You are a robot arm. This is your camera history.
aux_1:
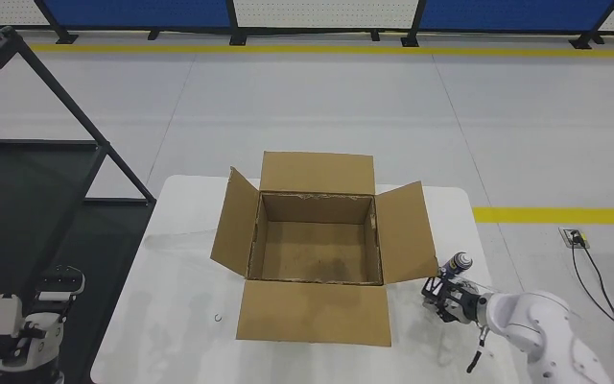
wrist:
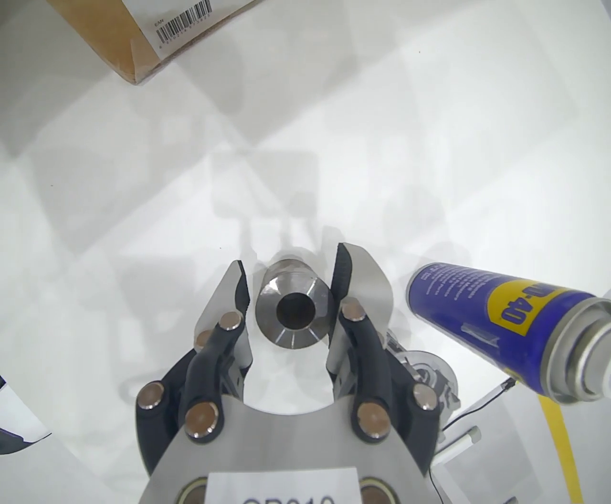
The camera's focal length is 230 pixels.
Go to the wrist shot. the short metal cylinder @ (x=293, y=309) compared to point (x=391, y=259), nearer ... The short metal cylinder @ (x=293, y=309)
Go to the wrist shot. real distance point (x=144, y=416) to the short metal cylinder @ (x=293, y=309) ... 6.4 cm
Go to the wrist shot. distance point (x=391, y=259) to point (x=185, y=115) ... 16.3 cm
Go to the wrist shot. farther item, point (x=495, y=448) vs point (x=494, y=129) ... Point (x=495, y=448)
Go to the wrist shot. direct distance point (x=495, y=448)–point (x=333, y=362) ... 144.8 cm
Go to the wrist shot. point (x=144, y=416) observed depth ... 6.4 cm
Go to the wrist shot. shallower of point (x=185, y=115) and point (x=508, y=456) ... Point (x=185, y=115)
